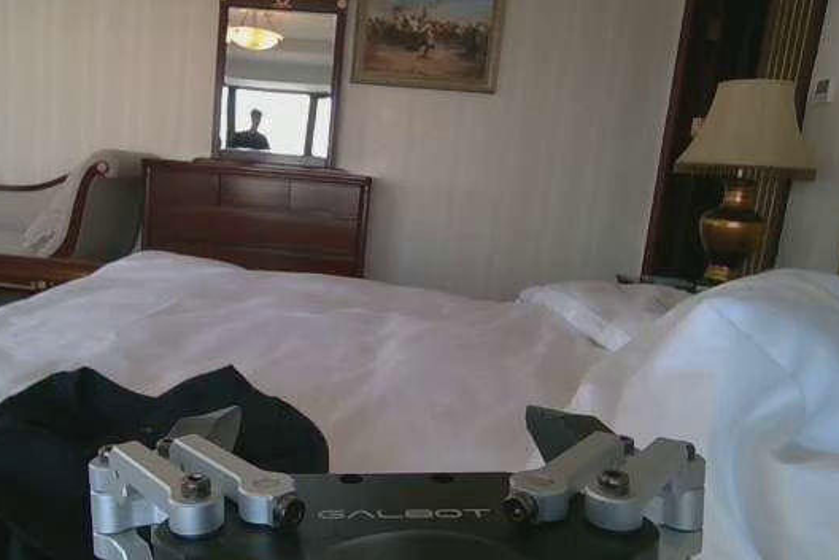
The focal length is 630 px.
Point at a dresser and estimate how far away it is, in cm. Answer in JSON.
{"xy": [250, 215], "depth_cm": 307.8}
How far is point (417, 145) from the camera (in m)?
3.450
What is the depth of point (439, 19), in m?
3.330
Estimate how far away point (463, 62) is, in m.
3.359
